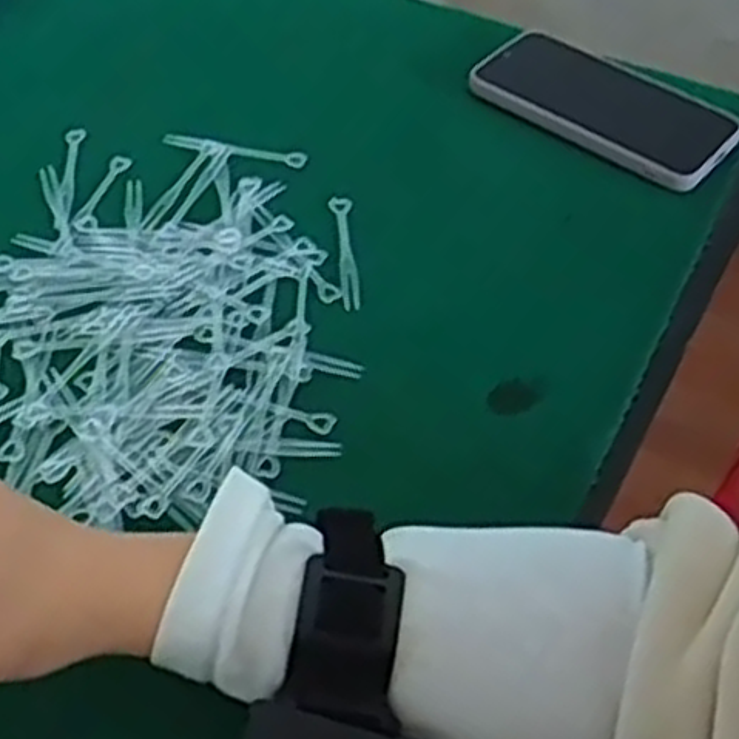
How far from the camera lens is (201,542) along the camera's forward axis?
0.39 metres

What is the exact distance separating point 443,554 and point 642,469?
1.01 metres

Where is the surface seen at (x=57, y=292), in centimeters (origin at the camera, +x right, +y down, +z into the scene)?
(-15.7, -3.9, 54.8)

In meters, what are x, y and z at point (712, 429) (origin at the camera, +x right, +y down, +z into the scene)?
(0.431, 0.075, 1.366)

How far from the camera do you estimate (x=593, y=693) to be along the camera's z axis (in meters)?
0.37

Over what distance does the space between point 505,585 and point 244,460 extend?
0.15m

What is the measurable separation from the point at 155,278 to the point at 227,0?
0.887 feet

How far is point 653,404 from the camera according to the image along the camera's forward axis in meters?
0.51

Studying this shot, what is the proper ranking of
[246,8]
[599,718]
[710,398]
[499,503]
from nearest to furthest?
[599,718] < [499,503] < [246,8] < [710,398]

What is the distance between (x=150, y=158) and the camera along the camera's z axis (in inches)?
24.42

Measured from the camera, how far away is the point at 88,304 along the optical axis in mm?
542

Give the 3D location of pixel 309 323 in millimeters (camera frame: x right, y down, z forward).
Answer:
(-30, -23, 538)

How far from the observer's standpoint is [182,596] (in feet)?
1.22

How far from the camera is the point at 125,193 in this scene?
60.1cm

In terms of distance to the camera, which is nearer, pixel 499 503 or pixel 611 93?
pixel 499 503

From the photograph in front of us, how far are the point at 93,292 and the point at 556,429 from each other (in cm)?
23.9

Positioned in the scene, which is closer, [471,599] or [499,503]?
[471,599]

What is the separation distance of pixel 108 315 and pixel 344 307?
4.60 inches

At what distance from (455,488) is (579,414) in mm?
72

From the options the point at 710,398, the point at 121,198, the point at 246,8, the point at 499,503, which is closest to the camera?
the point at 499,503

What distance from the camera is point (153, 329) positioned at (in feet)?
1.75

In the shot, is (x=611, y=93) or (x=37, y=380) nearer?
(x=37, y=380)

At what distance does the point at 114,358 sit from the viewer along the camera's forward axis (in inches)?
20.46
